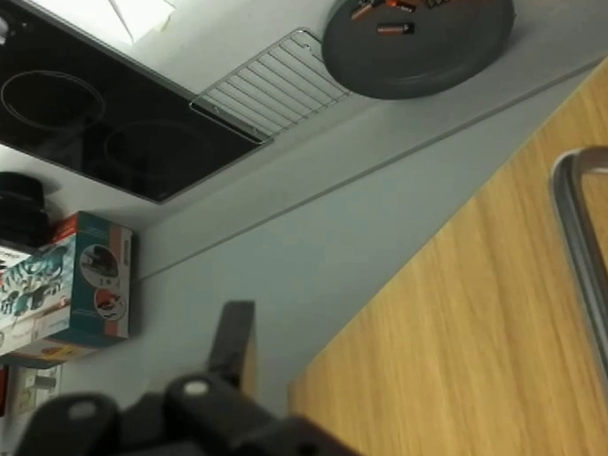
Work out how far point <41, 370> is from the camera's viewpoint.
145.3 cm
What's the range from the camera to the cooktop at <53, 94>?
94.8 cm
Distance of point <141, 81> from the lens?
94.0 cm
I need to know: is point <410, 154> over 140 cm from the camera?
no
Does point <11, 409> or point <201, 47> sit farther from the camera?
point <11, 409>
